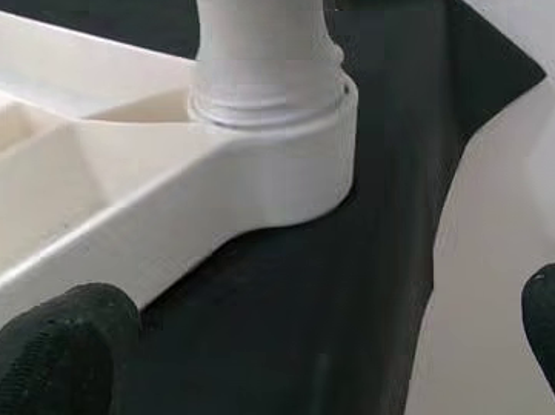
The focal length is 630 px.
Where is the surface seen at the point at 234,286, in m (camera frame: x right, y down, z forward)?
(-0.015, 0.027, 0.211)

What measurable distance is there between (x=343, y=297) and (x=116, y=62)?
0.473 ft

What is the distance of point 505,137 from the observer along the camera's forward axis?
0.516 metres

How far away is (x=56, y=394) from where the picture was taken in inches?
2.79

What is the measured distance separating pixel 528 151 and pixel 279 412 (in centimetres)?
41.8

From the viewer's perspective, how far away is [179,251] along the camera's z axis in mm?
195

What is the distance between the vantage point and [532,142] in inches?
20.09

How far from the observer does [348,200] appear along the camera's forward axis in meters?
0.241

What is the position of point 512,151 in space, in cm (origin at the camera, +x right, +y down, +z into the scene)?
(19.7, -4.7, 52.0)

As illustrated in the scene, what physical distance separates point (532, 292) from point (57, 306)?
7.2cm

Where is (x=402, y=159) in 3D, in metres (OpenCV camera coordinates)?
(0.052, -0.020, 0.260)

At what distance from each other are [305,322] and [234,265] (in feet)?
0.119

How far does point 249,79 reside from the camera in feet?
0.621

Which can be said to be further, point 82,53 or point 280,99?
point 82,53

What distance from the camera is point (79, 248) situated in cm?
16.2

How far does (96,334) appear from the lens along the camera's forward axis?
84 millimetres

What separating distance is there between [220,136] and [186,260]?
0.133ft

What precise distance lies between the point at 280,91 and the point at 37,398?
0.138 m

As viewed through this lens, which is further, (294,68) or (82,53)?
(82,53)

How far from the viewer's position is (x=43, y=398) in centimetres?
6.9
